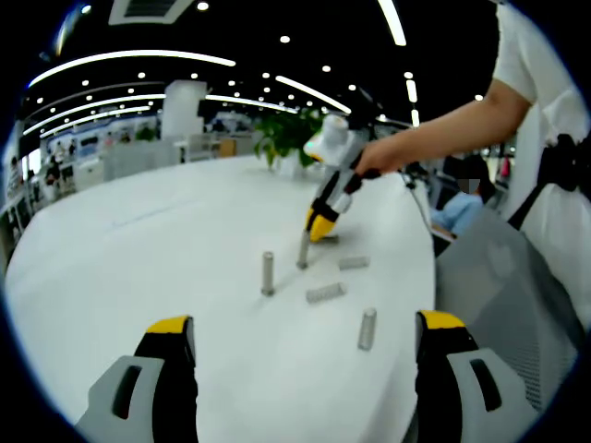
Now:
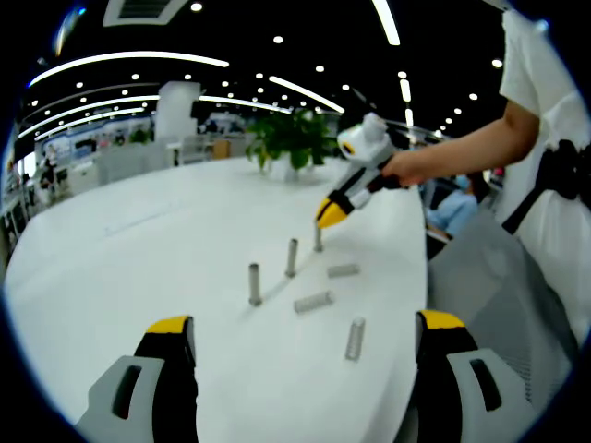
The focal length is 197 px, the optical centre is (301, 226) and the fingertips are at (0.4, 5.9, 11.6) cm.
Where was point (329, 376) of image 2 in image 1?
[341, 366]
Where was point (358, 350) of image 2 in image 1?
[370, 340]
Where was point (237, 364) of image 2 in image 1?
[248, 355]
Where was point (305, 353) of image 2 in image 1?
[317, 342]
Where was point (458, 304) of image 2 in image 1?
[464, 299]
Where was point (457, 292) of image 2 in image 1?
[463, 288]
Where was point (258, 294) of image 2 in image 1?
[270, 284]
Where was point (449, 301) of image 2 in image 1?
[455, 298]
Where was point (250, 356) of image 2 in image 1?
[262, 347]
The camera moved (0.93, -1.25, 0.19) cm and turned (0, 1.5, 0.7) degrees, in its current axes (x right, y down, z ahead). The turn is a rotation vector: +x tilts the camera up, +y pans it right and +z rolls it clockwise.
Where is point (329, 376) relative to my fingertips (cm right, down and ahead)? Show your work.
In image 1: (341, 366)
Lens distortion: too large to triangulate
Depth ≈ 14.8 cm
Right of the camera ≈ 2.7 cm
Down from the camera ≈ 14.5 cm
From the fingertips = (right, down, depth) - fingertips = (2.7, 14.5, 14.8) - (0.4, 5.9, 11.6) = (2.3, 8.6, 3.2) cm
Would the fingertips close on that exact spot? no
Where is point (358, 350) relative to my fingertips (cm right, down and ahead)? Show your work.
In image 1: (370, 340)
Lens distortion: too large to triangulate
Depth ≈ 17.6 cm
Right of the camera ≈ 6.2 cm
Down from the camera ≈ 13.5 cm
From the fingertips = (right, down, depth) - fingertips = (6.2, 13.5, 17.6) - (0.4, 5.9, 11.6) = (5.8, 7.6, 6.0) cm
Would the fingertips close on that exact spot? no
